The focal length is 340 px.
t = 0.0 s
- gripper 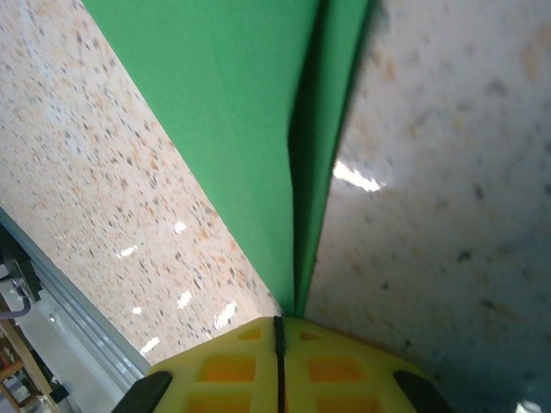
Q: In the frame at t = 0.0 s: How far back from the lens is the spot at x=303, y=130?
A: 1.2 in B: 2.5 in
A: B
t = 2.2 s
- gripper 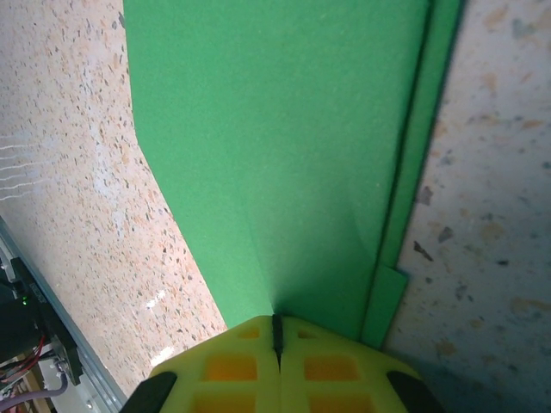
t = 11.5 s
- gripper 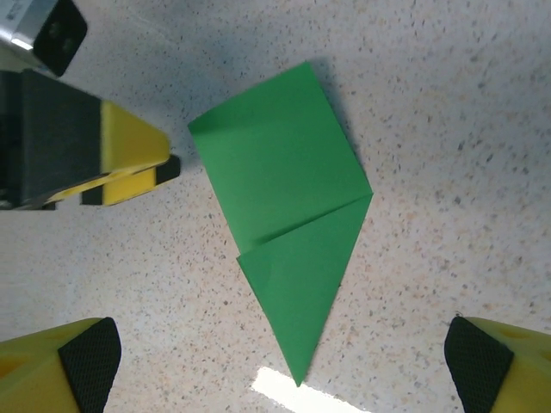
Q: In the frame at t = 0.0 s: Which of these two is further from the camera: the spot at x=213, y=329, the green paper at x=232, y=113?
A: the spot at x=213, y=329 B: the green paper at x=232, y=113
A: A
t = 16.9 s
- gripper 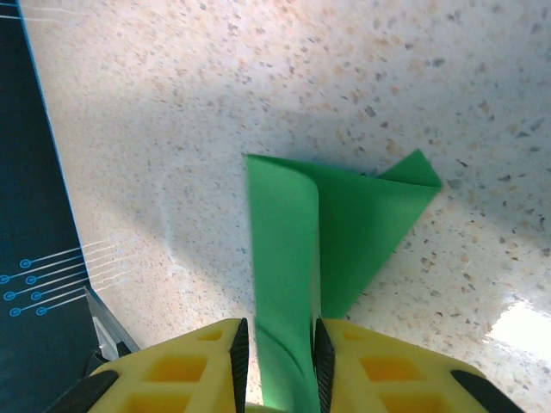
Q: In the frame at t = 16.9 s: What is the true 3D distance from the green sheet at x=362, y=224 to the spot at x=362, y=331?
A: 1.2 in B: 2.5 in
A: B
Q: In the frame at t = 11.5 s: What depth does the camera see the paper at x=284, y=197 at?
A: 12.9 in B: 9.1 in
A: B
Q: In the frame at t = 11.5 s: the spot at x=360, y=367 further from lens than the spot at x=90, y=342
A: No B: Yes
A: B
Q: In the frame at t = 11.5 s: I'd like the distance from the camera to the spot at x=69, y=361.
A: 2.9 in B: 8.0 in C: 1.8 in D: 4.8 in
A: A
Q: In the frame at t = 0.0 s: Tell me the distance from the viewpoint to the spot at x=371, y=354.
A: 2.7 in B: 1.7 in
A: A
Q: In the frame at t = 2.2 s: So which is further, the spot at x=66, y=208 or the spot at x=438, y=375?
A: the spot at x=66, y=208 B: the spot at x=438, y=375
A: A
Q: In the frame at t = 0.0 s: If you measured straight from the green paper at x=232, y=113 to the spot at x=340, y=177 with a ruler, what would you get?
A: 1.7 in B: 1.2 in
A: B
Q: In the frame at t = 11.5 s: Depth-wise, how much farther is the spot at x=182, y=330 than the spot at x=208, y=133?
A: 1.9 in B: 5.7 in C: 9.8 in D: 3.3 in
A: A
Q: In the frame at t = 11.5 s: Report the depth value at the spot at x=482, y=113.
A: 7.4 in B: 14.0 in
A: A
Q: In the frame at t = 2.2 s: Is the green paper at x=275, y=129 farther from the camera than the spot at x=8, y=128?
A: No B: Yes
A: A
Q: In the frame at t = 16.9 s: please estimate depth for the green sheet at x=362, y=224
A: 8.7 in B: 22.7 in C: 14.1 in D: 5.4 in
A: D
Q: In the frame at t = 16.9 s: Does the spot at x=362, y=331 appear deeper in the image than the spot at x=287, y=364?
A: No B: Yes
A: A
